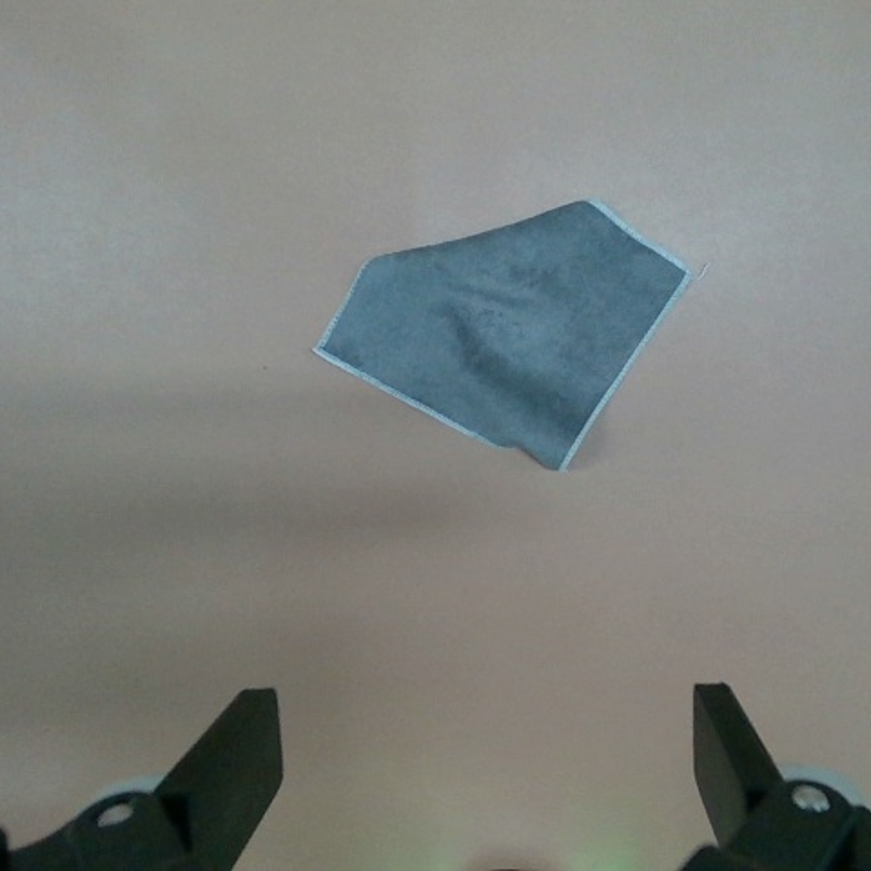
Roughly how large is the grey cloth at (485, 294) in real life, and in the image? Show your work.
Actual size ≈ 21.1 cm
Opposite edges: (408, 251), (625, 372)
Apparent size = √((625 − 408)² + (372 − 251)²) = 248 px
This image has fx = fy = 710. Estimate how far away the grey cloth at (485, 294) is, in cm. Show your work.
Depth = focal length × actual size / apparent size = 710 × 21.1 / 248 = 60.4 cm
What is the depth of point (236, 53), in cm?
55.7
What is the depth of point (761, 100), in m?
0.573
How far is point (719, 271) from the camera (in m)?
0.598
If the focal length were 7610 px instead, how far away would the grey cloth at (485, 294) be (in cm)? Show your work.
Depth = focal length × actual size / apparent size = 7610 × 21.1 / 248 = 647.5 cm
